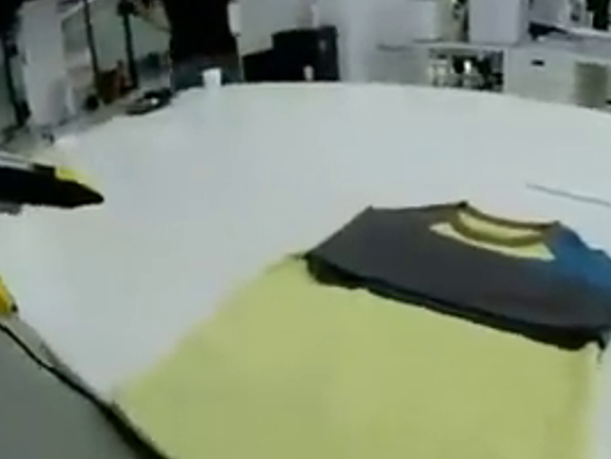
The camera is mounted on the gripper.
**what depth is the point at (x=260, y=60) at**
~10 feet

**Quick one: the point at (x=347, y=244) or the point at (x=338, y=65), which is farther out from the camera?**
the point at (x=338, y=65)

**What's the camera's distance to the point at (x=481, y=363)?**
~1 foot

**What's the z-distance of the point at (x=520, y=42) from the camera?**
~8 feet

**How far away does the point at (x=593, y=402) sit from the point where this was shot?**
~1 foot

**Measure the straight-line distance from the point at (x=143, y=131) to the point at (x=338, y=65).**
~6 feet

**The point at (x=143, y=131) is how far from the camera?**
~5 feet

